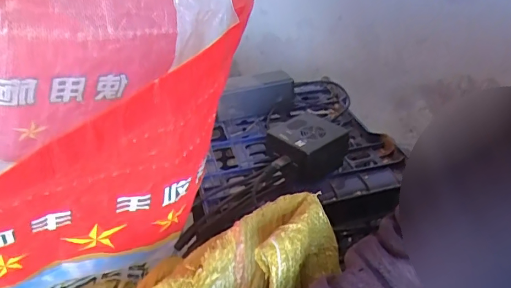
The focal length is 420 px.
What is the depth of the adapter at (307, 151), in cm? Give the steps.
Opposite edges: (265, 146), (349, 146)
True span ≈ 10.8 cm
Span in the image = 349 - 265 = 84 px
Distance from the camera = focal length * true span / span in the image = 420 * 10.8 / 84 = 54.0 cm
